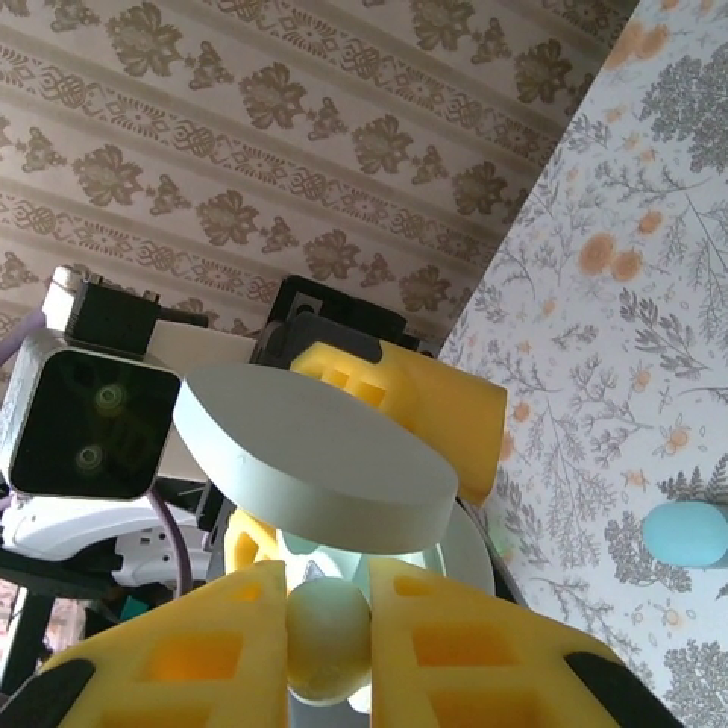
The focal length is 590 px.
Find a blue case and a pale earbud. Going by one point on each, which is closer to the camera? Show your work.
Blue case: pixel (695, 534), depth ≈ 36.9 cm
Pale earbud: pixel (328, 636), depth ≈ 8.1 cm
Comparison: 8.1 < 36.9
Closer: pale earbud
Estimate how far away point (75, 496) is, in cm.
16.4
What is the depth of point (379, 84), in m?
0.64
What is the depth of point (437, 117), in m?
0.67
